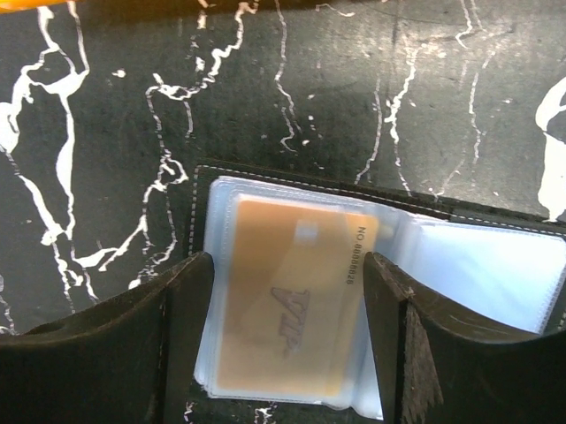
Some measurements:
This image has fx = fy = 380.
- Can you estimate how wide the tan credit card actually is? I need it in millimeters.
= 53
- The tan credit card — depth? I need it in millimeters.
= 149
